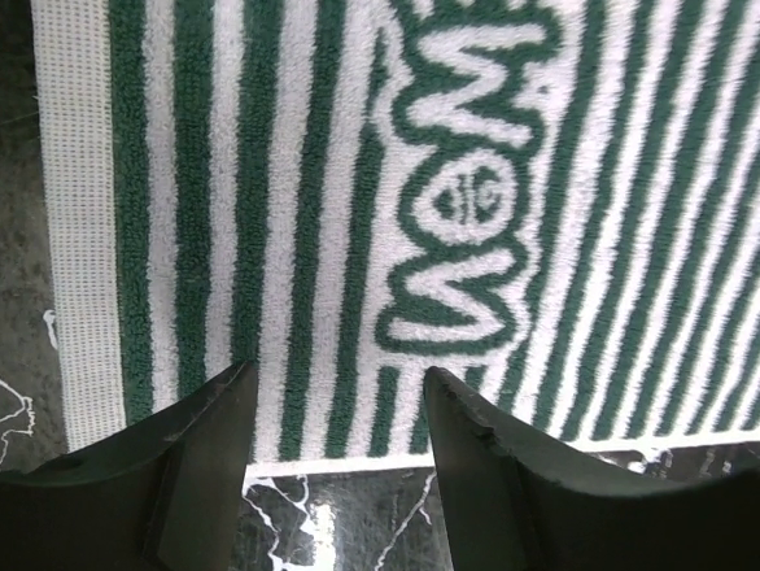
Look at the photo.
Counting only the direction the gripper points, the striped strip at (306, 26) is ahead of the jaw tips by 2.6 inches.
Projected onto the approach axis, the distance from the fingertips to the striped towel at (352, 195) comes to 1.8 inches.
